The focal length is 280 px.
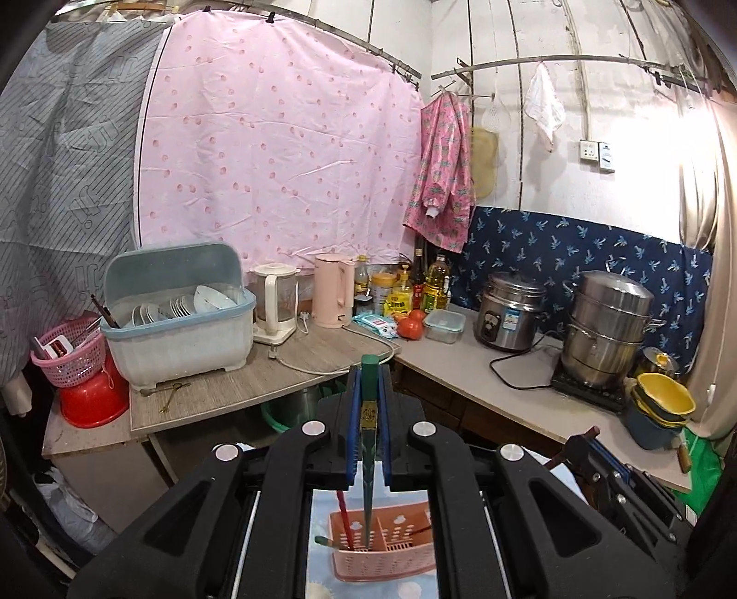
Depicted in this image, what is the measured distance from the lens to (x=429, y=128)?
1150 mm

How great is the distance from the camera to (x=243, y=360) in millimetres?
689

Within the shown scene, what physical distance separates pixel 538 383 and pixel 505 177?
957 mm

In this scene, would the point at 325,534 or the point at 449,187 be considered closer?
the point at 325,534

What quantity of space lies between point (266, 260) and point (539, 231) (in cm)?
106.7

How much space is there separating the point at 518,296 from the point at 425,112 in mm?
990

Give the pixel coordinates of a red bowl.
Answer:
(94, 396)

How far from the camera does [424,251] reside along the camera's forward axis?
1.257 meters

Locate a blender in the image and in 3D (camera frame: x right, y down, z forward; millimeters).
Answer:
(274, 303), at (-275, 14, 797)

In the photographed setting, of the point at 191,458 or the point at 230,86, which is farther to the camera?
the point at 191,458

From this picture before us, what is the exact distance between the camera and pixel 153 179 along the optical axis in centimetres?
57.1

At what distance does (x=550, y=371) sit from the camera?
2.692ft

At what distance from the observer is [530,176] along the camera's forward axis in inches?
42.28

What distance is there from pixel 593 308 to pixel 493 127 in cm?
103.5

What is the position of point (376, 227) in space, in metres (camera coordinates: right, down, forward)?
(0.033, -0.321, 1.253)

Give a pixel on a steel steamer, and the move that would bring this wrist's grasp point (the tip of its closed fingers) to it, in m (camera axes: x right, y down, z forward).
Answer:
[605, 332], offset (0.647, 0.057, 0.442)

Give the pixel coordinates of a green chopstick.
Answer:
(369,437)

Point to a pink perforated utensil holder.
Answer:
[382, 548]

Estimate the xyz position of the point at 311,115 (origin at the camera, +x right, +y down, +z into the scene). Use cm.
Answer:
(-20.3, -64.6, 83.3)

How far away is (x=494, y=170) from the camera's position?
1194mm

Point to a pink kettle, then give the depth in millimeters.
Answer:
(332, 290), 953 millimeters

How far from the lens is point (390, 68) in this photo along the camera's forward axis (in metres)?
1.000

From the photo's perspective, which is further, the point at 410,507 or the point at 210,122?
the point at 210,122
